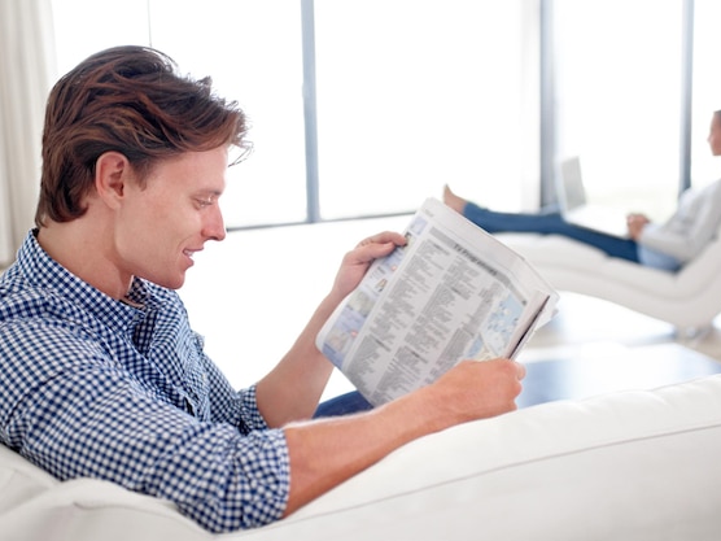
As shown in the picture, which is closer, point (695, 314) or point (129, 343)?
point (129, 343)

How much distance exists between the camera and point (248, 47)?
22.3 feet

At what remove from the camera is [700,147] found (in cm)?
429

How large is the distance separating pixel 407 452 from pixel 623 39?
16.3 feet

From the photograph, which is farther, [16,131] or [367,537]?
[16,131]

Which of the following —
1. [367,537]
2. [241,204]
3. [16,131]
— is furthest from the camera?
[241,204]

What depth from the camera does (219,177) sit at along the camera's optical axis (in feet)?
3.68

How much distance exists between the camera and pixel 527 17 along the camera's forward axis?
672 centimetres

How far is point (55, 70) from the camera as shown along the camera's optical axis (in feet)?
18.2

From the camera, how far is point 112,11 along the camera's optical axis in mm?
5928

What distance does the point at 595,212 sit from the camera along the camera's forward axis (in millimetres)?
4152

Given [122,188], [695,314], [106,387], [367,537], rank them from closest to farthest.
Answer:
[367,537], [106,387], [122,188], [695,314]

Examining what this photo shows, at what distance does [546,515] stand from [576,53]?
5.37 metres

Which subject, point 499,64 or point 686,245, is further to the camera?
point 499,64

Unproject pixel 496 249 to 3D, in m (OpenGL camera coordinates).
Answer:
(0.17, 0.03, -1.17)

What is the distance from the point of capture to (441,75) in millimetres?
7311

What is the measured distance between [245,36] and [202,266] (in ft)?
7.40

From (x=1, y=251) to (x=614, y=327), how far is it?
3.56 meters

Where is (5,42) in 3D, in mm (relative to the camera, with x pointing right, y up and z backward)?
(-2027, 1305, -5321)

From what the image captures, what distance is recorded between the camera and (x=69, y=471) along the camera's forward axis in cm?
83

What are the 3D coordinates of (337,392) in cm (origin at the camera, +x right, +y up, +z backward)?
(-7, -39, -298)

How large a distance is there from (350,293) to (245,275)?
12.3ft

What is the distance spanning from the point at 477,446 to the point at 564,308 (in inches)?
139
